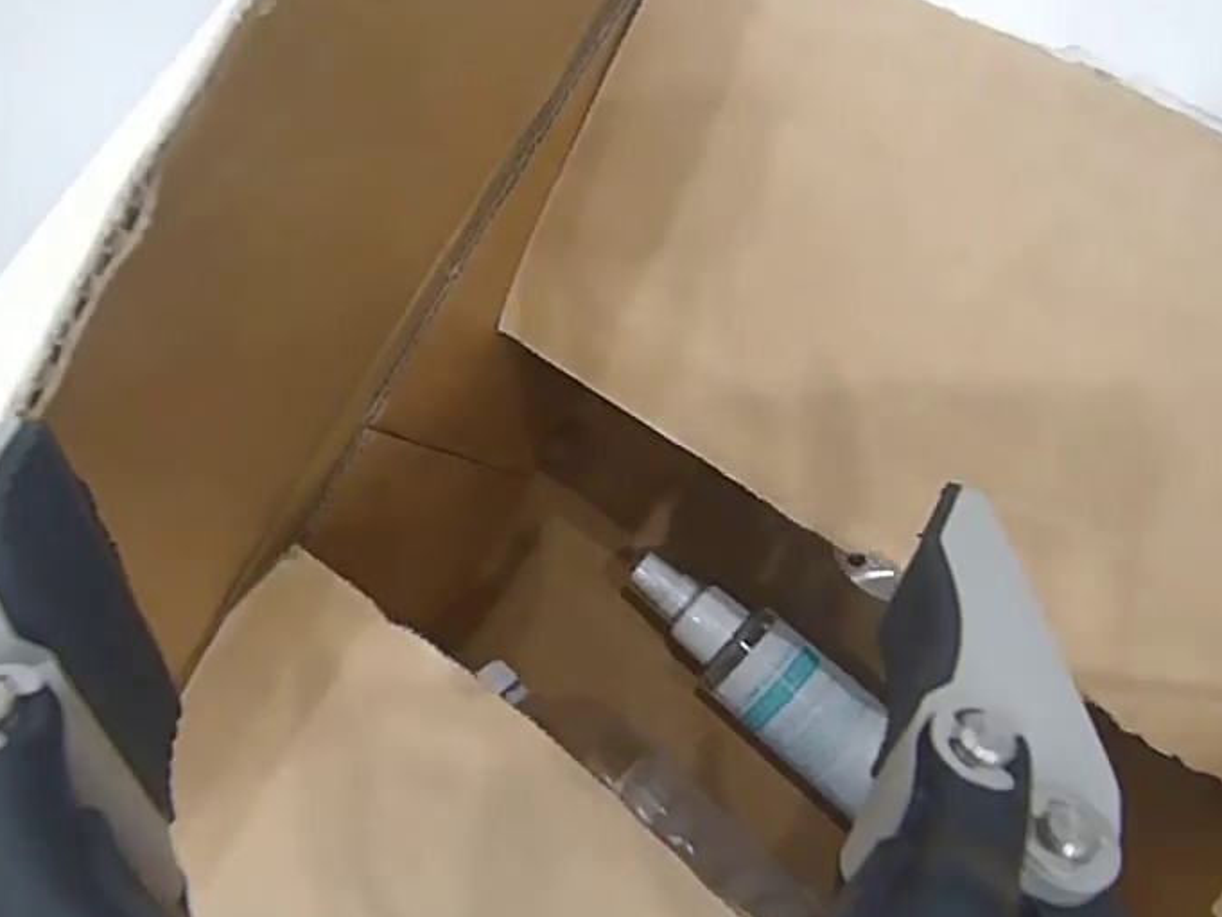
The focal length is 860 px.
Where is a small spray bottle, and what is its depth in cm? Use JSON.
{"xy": [770, 679], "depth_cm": 29.8}
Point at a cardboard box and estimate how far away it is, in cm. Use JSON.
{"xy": [555, 225], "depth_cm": 23.8}
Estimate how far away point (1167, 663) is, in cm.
18.2
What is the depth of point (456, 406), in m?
0.27
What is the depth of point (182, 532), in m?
0.18
